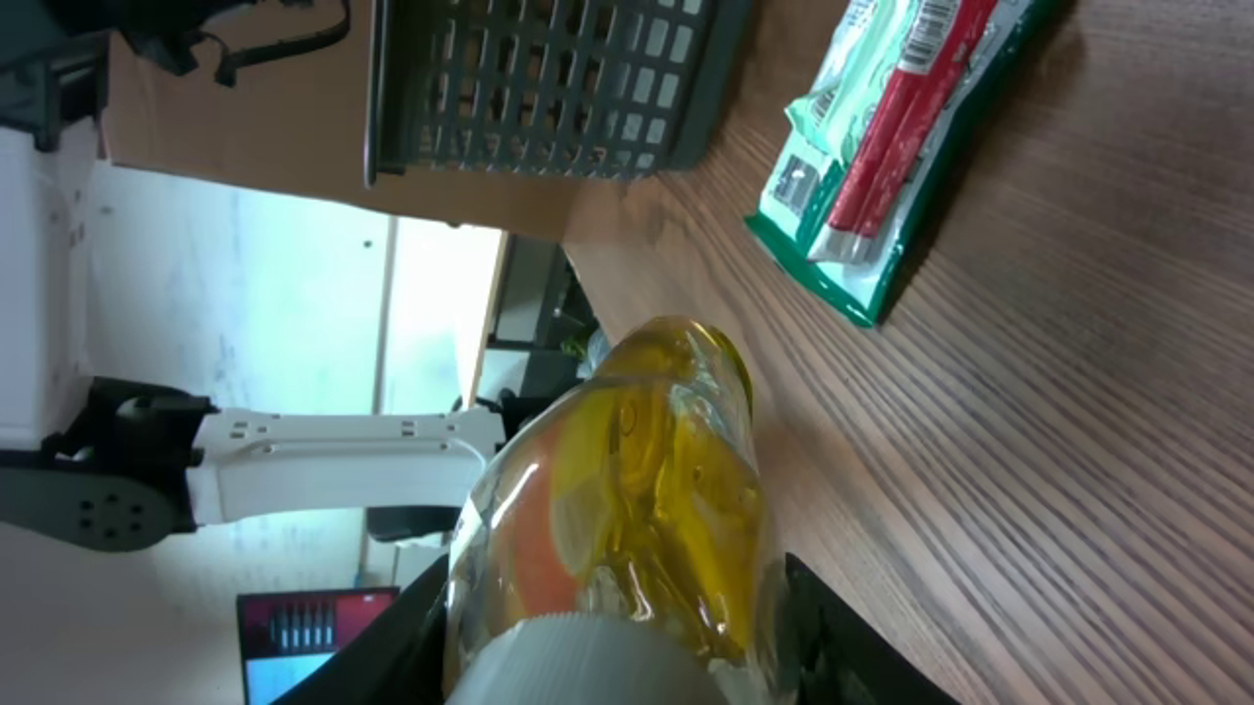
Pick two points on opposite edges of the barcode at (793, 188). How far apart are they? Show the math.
Real size ≈ 2.9 cm
Edges: (785, 205), (806, 163)
Apparent size = √((806 - 785)² + (205 - 163)²) = 47 px
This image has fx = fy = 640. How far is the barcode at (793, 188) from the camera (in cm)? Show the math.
Distance = focal length × real size / apparent size = 640 × 2.9 / 47 = 39.5 cm
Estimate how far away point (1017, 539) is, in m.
0.269
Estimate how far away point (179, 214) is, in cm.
224.5
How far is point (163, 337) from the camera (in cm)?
244.8
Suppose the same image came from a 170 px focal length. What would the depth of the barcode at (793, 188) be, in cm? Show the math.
Distance = focal length × real size / apparent size = 170 × 2.9 / 47 = 10.5 cm
